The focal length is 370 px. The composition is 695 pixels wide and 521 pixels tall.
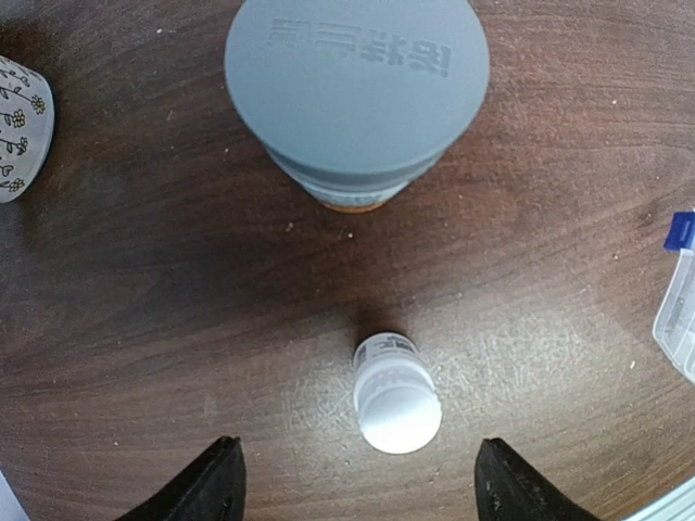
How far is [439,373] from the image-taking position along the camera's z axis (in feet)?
0.58

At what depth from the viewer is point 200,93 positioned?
0.16 m

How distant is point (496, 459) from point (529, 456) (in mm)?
145

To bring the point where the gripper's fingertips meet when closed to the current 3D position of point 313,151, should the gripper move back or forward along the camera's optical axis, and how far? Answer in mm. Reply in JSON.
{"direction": "back", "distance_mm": 33}

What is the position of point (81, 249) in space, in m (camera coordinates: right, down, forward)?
(-0.157, -0.013, 0.167)

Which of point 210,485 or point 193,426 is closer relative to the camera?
point 210,485

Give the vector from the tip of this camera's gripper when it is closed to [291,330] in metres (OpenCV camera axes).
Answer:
(-0.033, -0.024, 0.081)

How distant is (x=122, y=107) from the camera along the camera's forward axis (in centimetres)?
16.0

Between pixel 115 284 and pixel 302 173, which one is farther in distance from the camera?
pixel 115 284

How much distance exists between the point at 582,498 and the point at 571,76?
27.7 cm

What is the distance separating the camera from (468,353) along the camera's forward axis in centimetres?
17.7

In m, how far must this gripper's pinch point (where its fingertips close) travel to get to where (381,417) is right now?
0.03

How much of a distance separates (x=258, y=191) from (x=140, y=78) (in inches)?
3.94

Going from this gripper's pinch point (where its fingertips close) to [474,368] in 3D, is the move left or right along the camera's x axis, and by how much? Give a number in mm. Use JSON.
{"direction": "right", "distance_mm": 59}

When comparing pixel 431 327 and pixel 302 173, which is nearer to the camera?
pixel 302 173

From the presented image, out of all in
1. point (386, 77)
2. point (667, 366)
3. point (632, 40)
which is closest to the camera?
point (386, 77)

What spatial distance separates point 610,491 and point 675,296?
0.16m

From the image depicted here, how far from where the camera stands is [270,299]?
17.2cm

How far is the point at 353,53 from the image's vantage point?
0.191ft

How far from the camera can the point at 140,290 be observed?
170mm

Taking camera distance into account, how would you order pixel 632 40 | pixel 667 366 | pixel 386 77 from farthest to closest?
pixel 667 366, pixel 632 40, pixel 386 77

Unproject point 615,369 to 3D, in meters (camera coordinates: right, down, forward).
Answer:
(0.158, 0.060, 0.181)

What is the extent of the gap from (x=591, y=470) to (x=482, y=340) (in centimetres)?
14.0

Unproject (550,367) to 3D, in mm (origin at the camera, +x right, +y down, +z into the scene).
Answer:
(107, 53, 179)

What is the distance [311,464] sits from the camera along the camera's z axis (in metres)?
0.18

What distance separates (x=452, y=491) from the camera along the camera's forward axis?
187 millimetres

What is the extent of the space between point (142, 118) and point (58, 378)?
0.560ft
